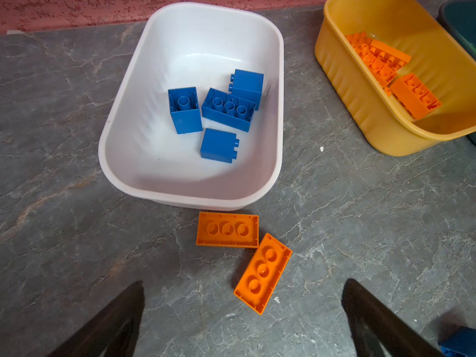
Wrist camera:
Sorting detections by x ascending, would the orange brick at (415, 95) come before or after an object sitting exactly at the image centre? After.
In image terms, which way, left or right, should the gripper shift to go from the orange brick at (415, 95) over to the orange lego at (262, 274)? Left.
